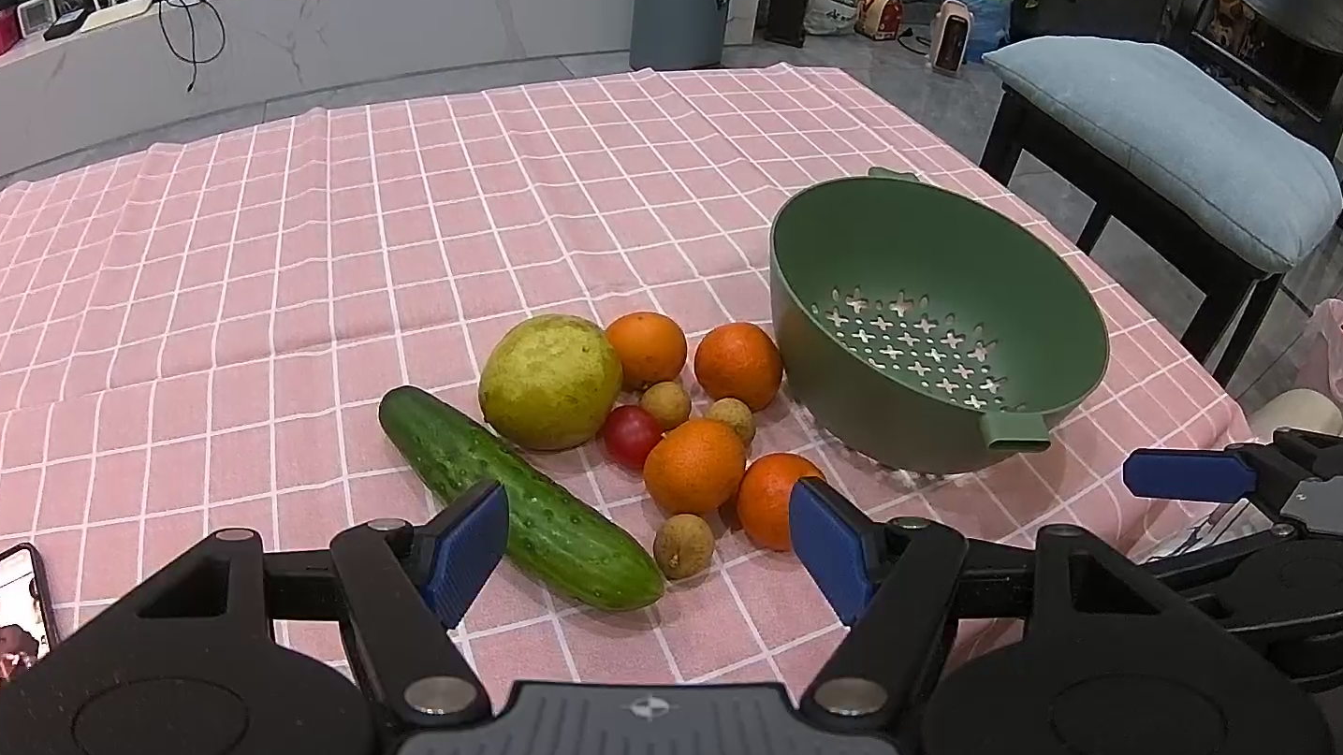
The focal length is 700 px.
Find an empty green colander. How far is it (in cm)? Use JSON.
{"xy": [936, 326], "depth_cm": 38.9}
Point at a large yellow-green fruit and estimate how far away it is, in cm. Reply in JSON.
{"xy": [548, 382], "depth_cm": 28.8}
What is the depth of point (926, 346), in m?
0.378
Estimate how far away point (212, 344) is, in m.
0.360
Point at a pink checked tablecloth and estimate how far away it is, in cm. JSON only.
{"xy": [270, 262], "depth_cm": 42.1}
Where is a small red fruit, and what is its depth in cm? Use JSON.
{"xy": [631, 433], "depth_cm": 30.5}
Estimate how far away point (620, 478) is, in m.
0.315
